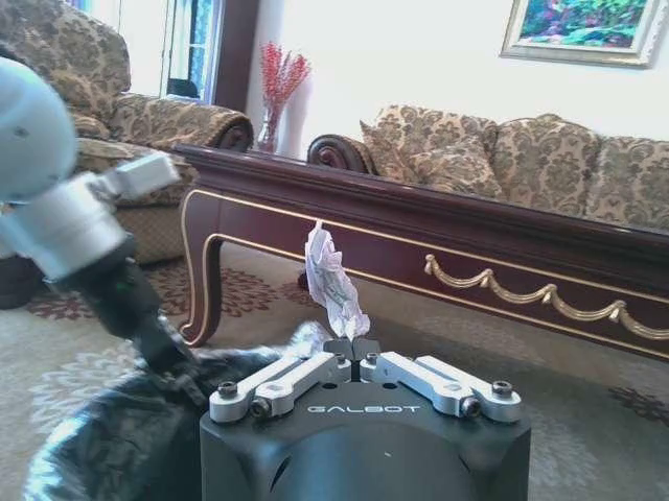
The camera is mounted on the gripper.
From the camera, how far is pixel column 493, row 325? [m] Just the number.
1.674

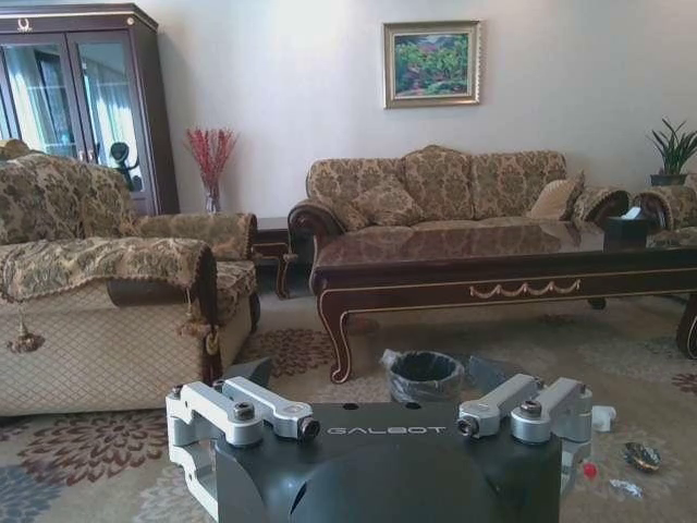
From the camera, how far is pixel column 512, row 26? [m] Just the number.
3.437

